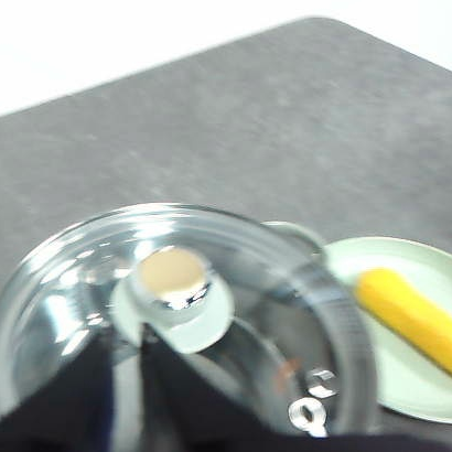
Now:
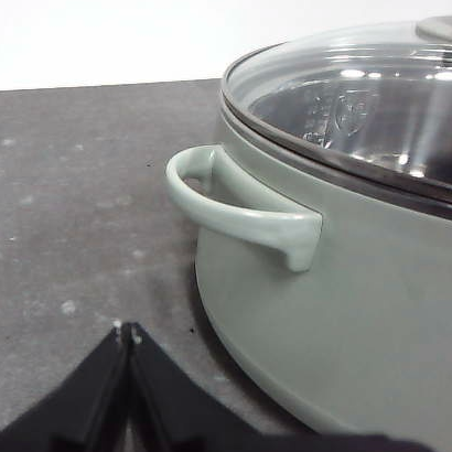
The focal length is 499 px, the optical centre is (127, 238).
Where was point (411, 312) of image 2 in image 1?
out of view
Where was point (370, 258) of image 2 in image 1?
out of view
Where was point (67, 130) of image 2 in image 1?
out of view
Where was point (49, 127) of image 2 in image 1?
out of view
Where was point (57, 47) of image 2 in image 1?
out of view
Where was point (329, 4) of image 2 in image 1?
[91, 29]
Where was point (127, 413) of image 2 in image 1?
on the gripper
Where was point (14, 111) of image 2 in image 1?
out of view
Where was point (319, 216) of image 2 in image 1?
out of view
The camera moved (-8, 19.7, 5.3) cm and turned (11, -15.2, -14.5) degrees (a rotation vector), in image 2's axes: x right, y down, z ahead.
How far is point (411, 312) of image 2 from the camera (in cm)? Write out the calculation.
In image 1: out of view, so can't triangulate
Depth by eye ≈ 14.8 cm
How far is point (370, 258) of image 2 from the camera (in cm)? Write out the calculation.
In image 1: out of view, so can't triangulate
Depth by eye ≈ 15.0 cm
